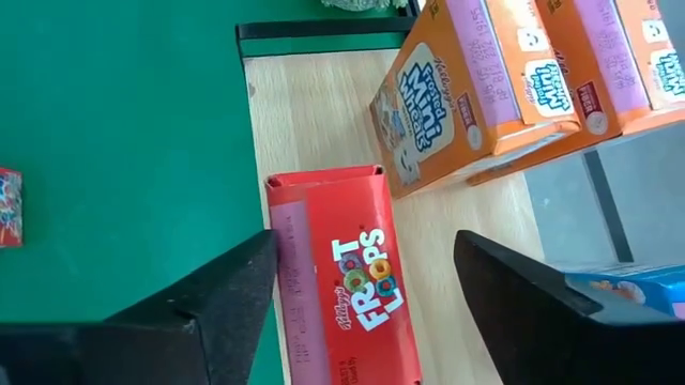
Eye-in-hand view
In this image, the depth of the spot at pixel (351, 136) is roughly 0.249 meters.
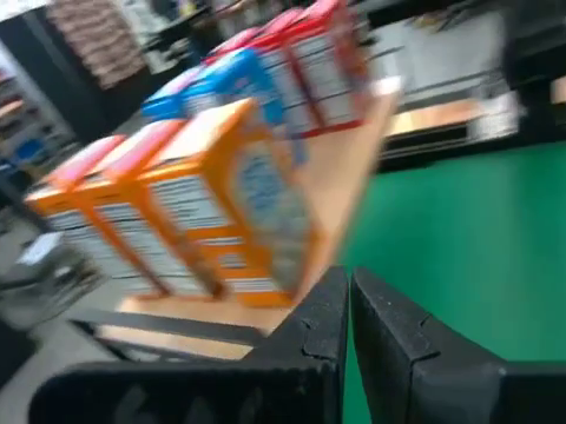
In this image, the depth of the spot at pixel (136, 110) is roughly 5.382 meters.
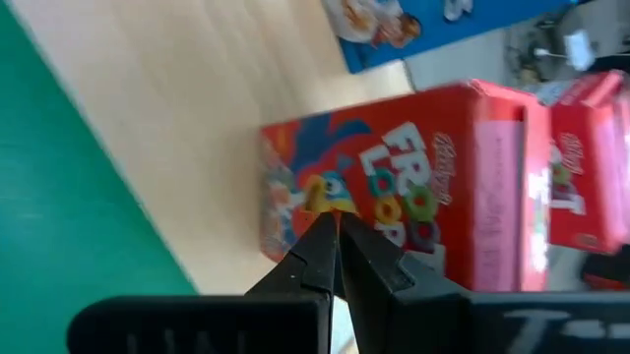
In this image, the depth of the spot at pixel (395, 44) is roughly 0.173 meters.
